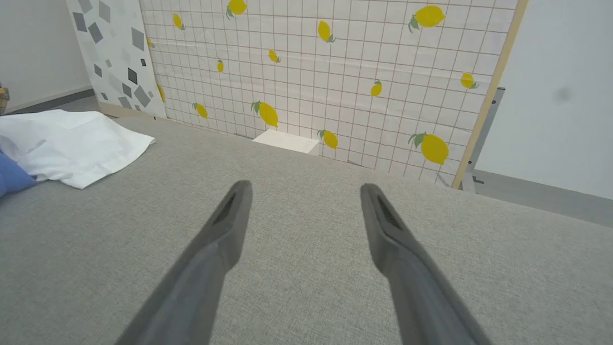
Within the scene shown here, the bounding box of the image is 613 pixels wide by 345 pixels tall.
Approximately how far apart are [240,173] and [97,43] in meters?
1.343

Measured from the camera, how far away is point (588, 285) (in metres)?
0.261

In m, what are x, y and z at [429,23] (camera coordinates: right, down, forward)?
(0.312, -0.378, 0.687)

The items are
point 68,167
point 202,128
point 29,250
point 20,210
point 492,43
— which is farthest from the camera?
point 202,128

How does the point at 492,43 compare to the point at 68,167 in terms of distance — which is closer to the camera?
the point at 68,167

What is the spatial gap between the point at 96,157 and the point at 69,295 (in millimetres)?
216

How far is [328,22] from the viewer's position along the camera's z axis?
2.560 ft

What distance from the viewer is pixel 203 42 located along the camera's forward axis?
0.979 m

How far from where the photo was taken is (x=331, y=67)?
842 millimetres

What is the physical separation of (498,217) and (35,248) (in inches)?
20.54

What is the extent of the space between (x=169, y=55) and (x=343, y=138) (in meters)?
0.790

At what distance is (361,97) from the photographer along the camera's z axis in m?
0.848

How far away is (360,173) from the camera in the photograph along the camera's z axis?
16.10 inches

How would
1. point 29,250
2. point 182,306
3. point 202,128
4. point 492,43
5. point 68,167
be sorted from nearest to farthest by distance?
point 182,306 < point 29,250 < point 68,167 < point 492,43 < point 202,128

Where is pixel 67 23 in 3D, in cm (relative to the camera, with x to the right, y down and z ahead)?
(-141.0, -87.7, 146.4)

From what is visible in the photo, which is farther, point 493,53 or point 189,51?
point 189,51

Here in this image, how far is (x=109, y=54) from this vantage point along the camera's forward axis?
1.197 m

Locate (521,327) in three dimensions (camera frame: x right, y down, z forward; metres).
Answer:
(0.172, 0.124, 0.221)

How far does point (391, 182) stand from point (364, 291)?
7.41 inches

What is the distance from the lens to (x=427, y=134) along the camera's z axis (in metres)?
0.822

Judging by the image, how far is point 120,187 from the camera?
342 millimetres

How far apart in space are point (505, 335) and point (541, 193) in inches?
38.09

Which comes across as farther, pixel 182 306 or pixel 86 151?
pixel 86 151
